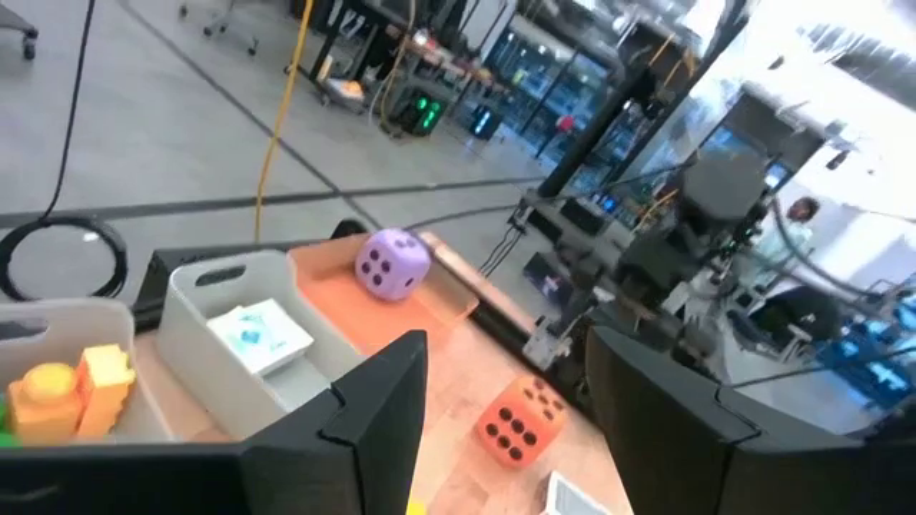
Q1. Move the jaws to point at the yellow plastic block near x=46, y=406: how far each way (meters)?
A1. 0.273m left and 0.129m down to line up with the yellow plastic block near x=46, y=406.

Q2. What's the approach-axis offset to the yellow plastic block near x=46, y=406 from the fingertips (meters)?
A2. 0.143m in the pointing direction.

